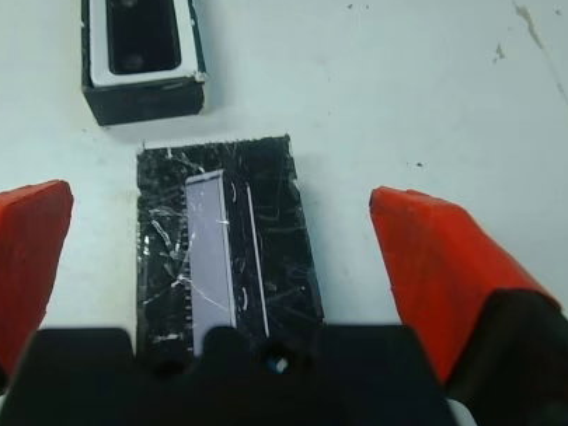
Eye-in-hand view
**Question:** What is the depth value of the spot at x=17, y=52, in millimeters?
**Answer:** 187 millimeters

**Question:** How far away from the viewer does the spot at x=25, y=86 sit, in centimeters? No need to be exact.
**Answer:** 18 centimeters

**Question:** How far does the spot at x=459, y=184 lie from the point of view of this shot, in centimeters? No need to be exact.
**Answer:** 18 centimeters

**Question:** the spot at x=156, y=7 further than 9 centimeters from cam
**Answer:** yes

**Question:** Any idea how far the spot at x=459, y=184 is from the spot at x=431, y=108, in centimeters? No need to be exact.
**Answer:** 4 centimeters

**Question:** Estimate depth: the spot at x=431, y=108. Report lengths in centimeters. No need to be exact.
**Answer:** 19 centimeters

